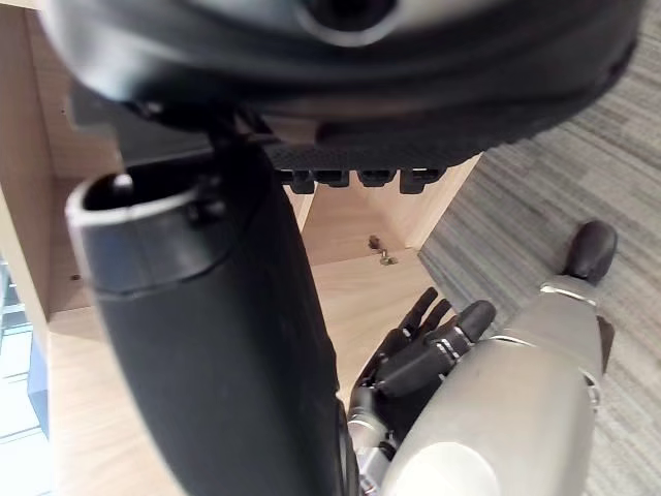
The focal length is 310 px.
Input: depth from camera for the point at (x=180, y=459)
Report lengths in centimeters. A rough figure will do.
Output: 5 centimeters
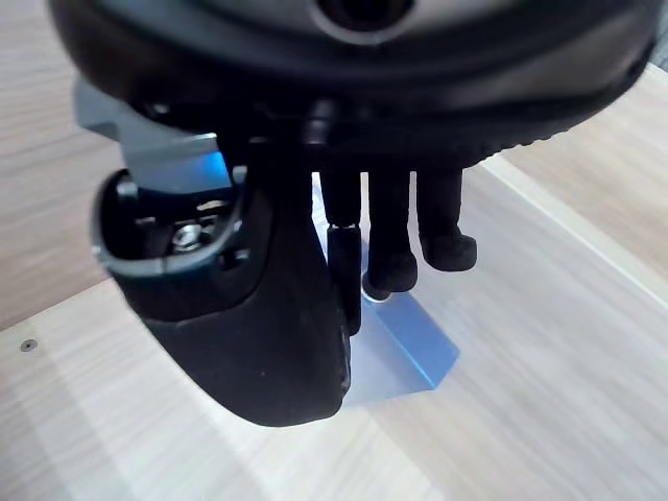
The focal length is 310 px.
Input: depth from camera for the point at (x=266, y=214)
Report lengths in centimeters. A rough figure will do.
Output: 5 centimeters
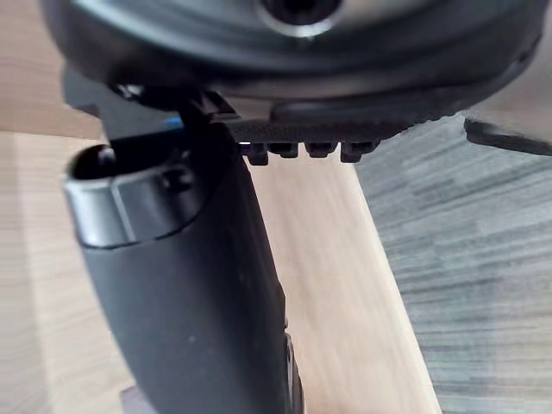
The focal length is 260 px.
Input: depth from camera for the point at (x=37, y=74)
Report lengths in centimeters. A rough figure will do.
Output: 39 centimeters
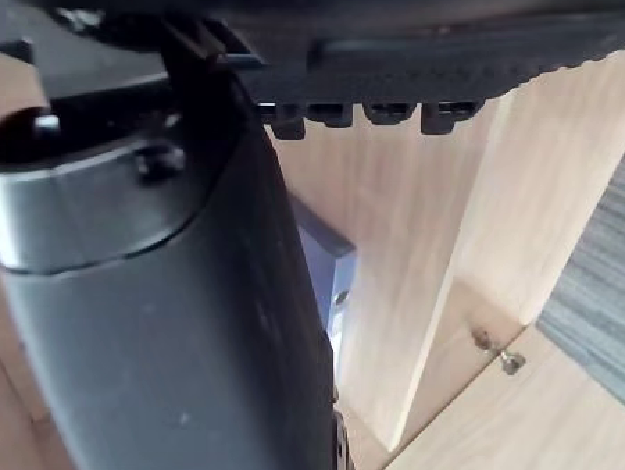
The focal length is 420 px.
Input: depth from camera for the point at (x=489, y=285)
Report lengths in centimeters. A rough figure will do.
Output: 89 centimeters
